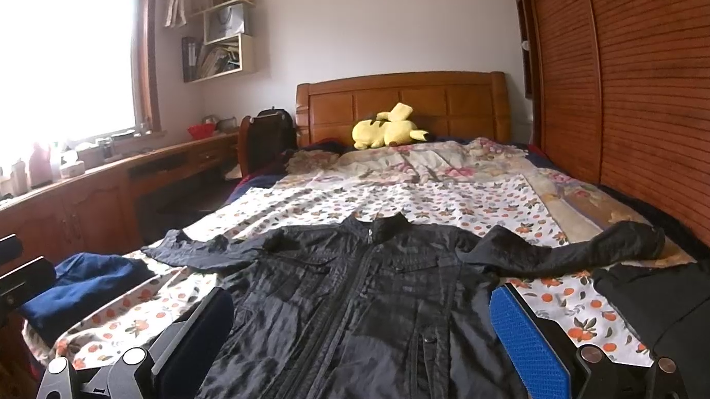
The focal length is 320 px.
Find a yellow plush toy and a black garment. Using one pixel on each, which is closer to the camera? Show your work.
Yellow plush toy: at (392, 128), depth ≈ 194.6 cm
Black garment: at (363, 361), depth ≈ 37.6 cm
Compare the depths: 37.6 < 194.6
Closer to the camera: black garment
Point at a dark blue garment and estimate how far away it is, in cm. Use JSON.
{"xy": [111, 277], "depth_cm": 54.1}
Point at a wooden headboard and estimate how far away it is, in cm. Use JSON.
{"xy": [466, 104], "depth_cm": 201.6}
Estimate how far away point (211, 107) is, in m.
2.424
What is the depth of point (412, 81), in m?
2.071
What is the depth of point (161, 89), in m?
1.898
